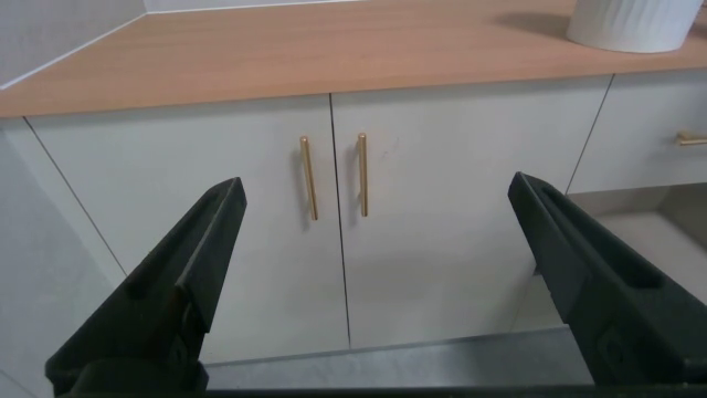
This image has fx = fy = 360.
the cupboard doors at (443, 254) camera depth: 72.1 centimeters
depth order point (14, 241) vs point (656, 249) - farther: Point (656, 249)
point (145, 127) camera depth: 47.4 centimeters
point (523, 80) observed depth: 49.1 centimeters
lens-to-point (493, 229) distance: 69.0 centimeters
